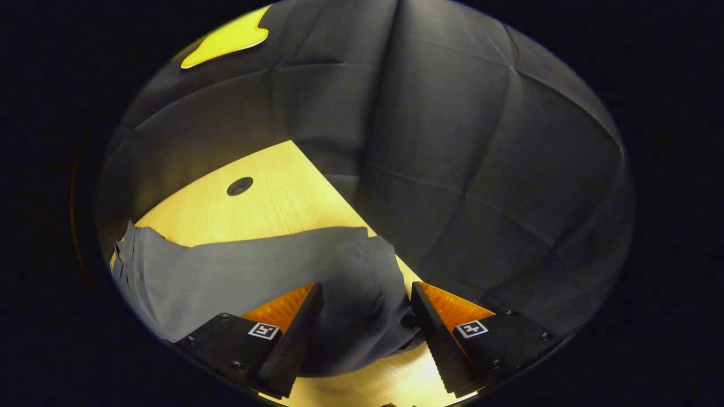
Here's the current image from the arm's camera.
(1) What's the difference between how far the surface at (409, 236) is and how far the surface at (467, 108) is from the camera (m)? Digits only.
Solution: 0.267
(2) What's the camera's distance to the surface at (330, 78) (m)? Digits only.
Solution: 0.277
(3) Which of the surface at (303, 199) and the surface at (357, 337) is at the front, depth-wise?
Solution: surface at (357, 337)
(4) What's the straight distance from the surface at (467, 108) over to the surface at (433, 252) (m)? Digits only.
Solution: 0.468
